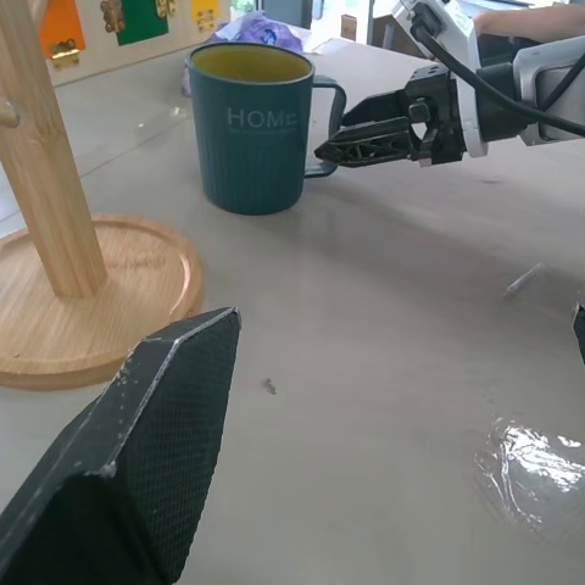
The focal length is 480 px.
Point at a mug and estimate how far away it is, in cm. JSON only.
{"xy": [254, 123], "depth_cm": 27.3}
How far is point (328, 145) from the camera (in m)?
0.327
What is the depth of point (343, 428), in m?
0.213
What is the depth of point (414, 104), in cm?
29.0
